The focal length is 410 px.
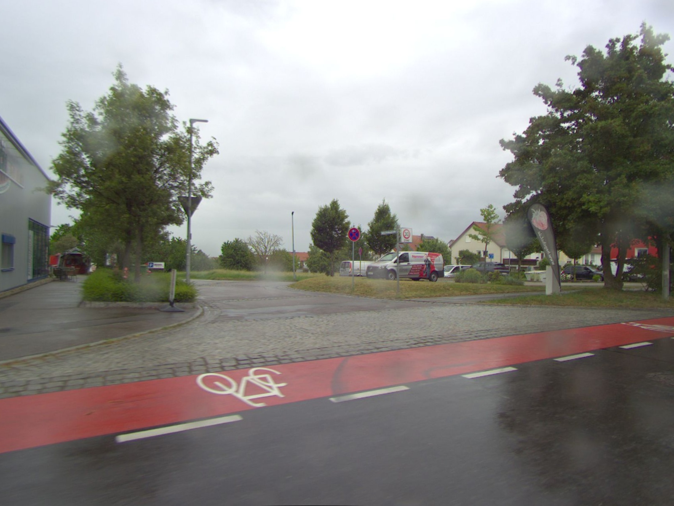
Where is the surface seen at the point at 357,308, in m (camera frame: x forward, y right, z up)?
(12.08, 0.59, -1.55)

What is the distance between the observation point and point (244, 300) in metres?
14.3

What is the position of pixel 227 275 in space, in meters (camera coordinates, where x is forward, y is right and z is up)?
(36.75, -9.87, -2.00)

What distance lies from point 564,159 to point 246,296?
490 inches

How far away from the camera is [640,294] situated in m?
15.3

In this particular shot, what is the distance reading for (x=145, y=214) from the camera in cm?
1200

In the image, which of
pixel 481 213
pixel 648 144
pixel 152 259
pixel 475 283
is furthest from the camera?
pixel 152 259

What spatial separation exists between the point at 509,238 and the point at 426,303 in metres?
27.6

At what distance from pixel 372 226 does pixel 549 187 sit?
1559 cm

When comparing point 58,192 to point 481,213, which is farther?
point 481,213

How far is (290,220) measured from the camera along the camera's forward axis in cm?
3876

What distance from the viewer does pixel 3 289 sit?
14.0 meters

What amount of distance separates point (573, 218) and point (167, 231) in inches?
663

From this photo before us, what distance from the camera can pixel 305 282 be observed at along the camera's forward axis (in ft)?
73.2

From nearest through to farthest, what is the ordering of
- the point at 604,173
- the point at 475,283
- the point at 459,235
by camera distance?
the point at 604,173 → the point at 475,283 → the point at 459,235

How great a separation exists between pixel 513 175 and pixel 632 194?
424 centimetres

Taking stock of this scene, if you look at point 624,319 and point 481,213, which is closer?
point 624,319

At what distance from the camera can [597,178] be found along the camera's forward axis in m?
14.7

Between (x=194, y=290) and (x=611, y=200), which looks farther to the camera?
(x=611, y=200)

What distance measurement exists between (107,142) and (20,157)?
10.3 m

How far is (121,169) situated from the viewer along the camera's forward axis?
11684 millimetres

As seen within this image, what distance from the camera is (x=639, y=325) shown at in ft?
31.7

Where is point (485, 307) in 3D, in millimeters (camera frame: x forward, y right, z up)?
(12397, 4315, -1535)
